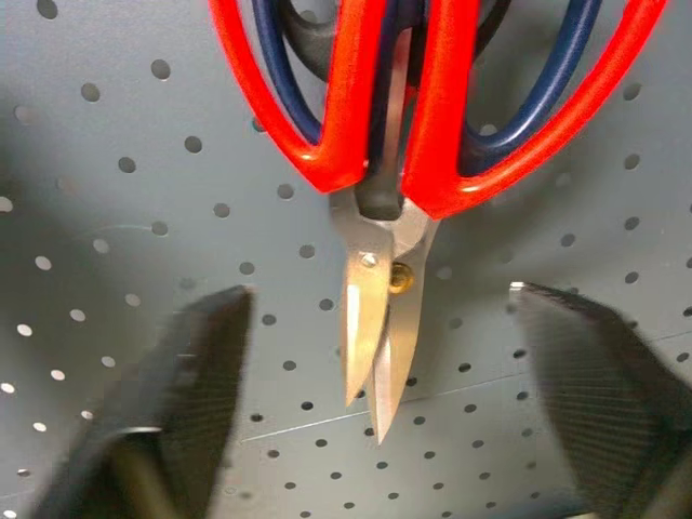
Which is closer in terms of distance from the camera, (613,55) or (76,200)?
(613,55)

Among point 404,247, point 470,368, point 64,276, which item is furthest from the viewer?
point 470,368

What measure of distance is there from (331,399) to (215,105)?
5.53 inches

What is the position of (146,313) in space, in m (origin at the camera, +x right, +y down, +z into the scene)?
(-0.084, 0.021, 0.182)

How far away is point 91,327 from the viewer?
0.184 m

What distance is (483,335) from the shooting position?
0.637ft

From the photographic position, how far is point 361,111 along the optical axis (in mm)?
89

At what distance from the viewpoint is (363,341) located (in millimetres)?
134

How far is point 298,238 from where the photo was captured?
166 mm

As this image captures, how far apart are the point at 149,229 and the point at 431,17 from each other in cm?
13.2

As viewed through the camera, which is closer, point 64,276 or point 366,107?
point 366,107

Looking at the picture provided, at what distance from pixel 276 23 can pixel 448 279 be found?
120 mm

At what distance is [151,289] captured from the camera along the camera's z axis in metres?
0.177

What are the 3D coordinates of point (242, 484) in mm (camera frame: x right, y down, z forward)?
(-56, 122, 234)

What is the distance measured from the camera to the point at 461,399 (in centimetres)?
21.2

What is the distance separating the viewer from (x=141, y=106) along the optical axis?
145 mm

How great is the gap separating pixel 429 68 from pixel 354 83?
0.015 meters

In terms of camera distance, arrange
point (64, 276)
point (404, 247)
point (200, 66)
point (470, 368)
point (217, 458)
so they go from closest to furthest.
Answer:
point (217, 458)
point (404, 247)
point (200, 66)
point (64, 276)
point (470, 368)

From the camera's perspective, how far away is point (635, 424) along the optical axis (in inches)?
2.49

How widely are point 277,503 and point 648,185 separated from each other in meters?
0.241

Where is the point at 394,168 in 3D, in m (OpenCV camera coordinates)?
(0.012, -0.023, 0.104)

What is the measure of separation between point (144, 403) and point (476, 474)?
22.7cm

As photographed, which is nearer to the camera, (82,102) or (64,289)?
(82,102)
